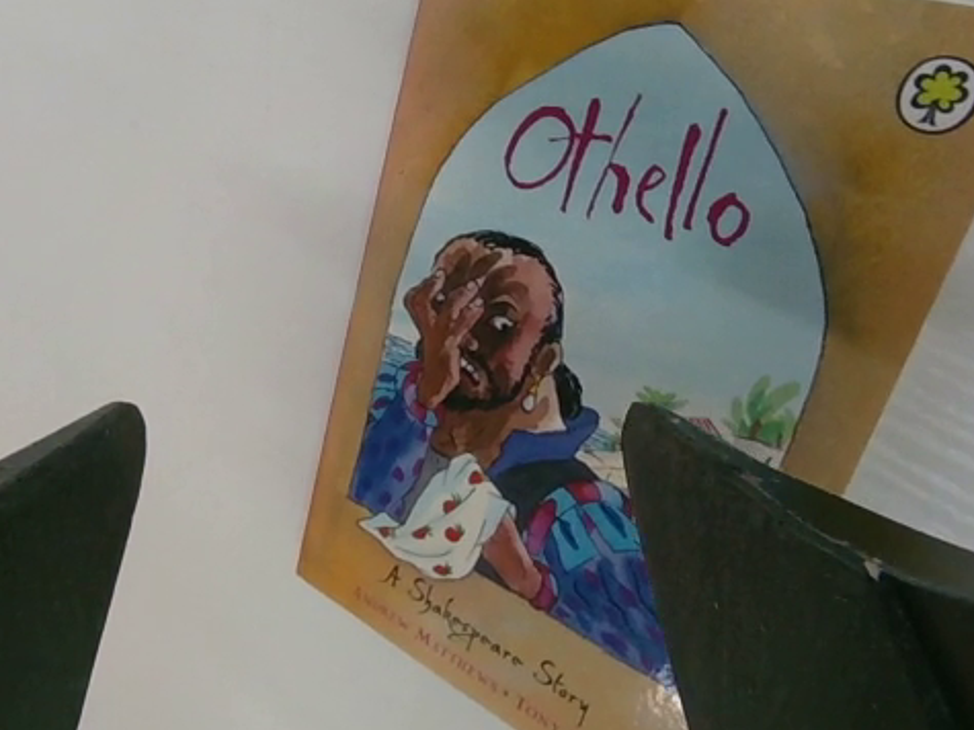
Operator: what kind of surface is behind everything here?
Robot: plain white surface
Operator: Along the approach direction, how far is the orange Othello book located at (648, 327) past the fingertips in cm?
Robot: ~3.6cm
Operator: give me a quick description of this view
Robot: An illustrated Othello book lies tilted against a white surface, with two dark gripper fingers in front.
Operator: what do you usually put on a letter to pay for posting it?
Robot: a postage stamp
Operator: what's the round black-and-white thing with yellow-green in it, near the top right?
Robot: a tree logo
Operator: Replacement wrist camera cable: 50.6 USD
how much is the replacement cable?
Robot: 50.6 USD
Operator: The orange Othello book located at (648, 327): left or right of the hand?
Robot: right
